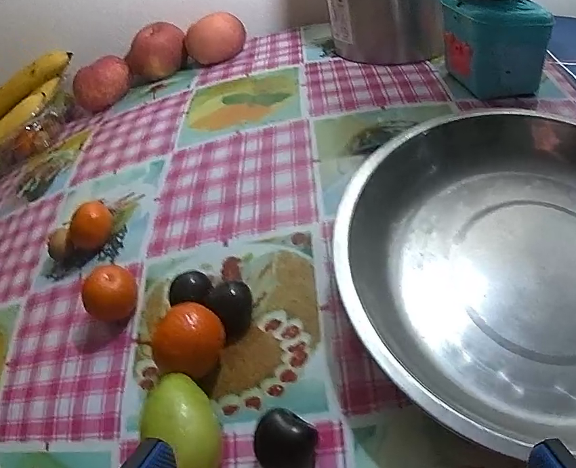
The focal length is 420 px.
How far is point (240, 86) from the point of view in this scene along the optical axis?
16.41 inches

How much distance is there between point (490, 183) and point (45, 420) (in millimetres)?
327

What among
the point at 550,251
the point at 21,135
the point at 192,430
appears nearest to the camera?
the point at 192,430

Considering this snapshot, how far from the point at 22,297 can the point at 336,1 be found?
391mm

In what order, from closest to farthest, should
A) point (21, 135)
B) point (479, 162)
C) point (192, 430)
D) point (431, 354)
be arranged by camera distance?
point (192, 430), point (431, 354), point (479, 162), point (21, 135)

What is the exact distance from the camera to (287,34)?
1.660 ft

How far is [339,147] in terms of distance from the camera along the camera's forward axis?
0.309m

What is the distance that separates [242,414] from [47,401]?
14.2 cm

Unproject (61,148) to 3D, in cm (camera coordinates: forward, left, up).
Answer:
(45.5, 28.0, 11.8)

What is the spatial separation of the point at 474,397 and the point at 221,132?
0.295 meters

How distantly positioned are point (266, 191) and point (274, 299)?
3.60 inches

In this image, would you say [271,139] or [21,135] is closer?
[271,139]

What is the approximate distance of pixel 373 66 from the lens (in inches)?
15.49

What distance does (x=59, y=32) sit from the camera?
486 millimetres

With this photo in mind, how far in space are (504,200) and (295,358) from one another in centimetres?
16.3

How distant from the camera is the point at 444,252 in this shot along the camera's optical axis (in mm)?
224

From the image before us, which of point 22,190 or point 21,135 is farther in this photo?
point 21,135

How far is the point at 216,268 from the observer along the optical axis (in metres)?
0.256

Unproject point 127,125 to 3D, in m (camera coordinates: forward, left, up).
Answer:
(0.427, 0.178, 0.125)

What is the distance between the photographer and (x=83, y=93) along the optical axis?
46.8 centimetres

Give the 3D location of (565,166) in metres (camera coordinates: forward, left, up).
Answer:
(0.238, -0.185, 0.056)

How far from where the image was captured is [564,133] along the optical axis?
0.235 metres
